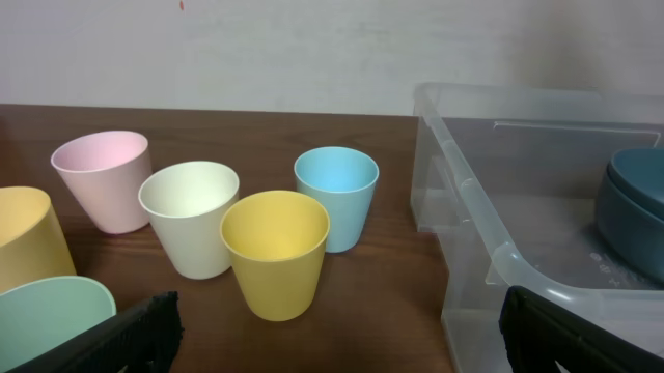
Which side of the gripper, from the camera's view, would an incorrect description put the yellow cup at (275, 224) on, right or left?
Right
If air were blown at the container at (517, 145) from the photo's middle outward, which way would the container at (517, 145) be pushed, left or right?
Right
